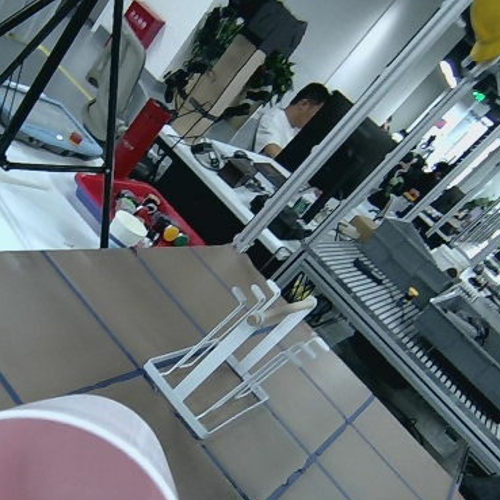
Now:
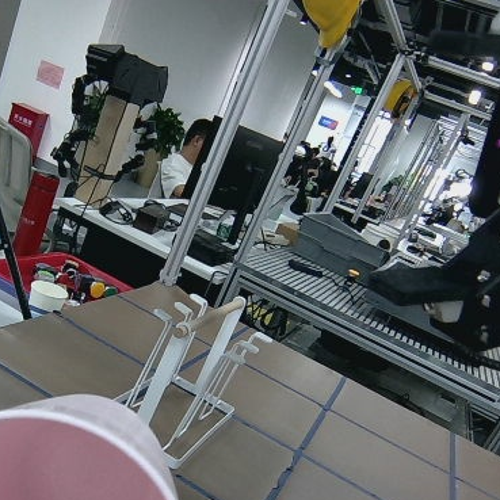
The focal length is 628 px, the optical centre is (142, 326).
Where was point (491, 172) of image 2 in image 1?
moved
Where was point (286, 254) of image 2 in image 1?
[354, 250]
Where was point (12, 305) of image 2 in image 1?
[90, 225]
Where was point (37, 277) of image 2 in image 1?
[120, 204]
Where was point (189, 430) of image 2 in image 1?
[223, 405]
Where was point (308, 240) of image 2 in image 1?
[379, 243]
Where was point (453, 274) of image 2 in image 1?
moved
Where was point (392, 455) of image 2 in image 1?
[394, 486]
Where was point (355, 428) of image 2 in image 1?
[369, 450]
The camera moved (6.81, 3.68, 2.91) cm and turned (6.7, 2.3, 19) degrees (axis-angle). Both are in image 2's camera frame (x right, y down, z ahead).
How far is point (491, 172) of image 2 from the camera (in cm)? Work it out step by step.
Same point in image 1: it moved, so can't triangulate
Depth by eye ≈ 27.8 cm
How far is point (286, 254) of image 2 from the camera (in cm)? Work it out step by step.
Same point in image 1: (354, 250)
Lens distortion: small
Corrected for the turn = (354, 250) rotated by (-6.7, -2.3, -19) degrees = (301, 264)
Parallax in x = 301 - 286 = 15 px
Pixels from centre = 301 - 142 = 159 px
Depth = (focal length · move right - pixels from centre · move ahead) / parallax = (628 · 6.81 - 159 · 2.91) / 15 = (4276.68 - 462.69) / 15 = 3813.99 / 15 = 254.3 cm
